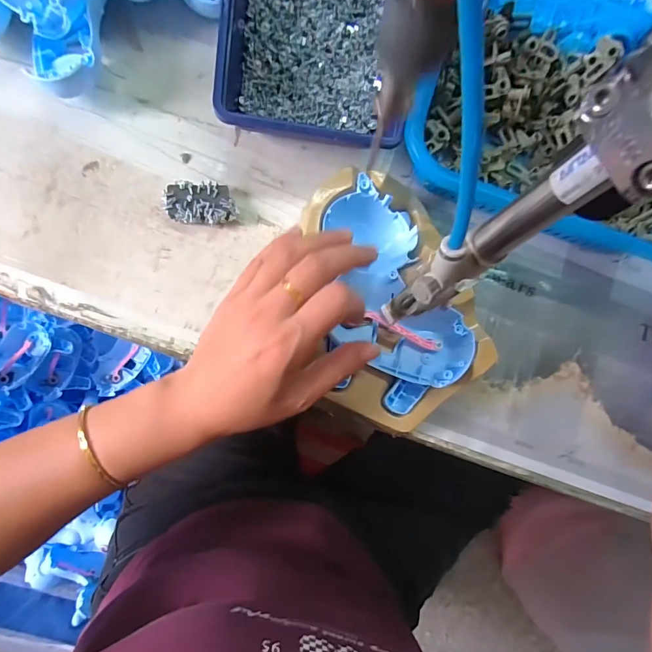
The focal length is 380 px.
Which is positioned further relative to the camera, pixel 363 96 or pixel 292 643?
pixel 363 96

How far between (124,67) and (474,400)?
0.416 metres

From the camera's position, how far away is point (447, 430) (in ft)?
1.124

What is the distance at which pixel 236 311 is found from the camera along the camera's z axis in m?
0.227

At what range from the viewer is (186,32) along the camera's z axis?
356 mm

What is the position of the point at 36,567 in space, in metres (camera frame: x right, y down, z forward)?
(-0.534, 0.444, 0.613)

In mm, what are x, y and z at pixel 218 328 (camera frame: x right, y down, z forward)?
(-66, 3, 229)

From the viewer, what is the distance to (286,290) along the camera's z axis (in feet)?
0.719

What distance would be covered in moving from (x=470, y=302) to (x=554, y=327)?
0.391ft

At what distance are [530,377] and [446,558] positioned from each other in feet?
0.894

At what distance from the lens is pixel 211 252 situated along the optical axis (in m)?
0.328

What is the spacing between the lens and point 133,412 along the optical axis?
22.0 cm

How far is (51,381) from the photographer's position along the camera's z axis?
59.9 cm

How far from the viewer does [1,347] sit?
541 mm

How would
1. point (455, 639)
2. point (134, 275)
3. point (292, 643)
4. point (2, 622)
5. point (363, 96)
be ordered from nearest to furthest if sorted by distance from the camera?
point (292, 643)
point (134, 275)
point (363, 96)
point (2, 622)
point (455, 639)

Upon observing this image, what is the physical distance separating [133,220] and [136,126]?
3.12 inches

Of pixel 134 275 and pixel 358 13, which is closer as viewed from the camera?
pixel 134 275

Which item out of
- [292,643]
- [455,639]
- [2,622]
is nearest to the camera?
[292,643]

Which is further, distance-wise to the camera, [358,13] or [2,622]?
[2,622]

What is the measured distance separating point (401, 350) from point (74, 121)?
1.073 ft

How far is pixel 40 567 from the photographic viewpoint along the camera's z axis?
2.011 ft

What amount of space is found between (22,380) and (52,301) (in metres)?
0.378

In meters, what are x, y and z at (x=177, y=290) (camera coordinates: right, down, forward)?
(-0.127, -0.029, 0.319)
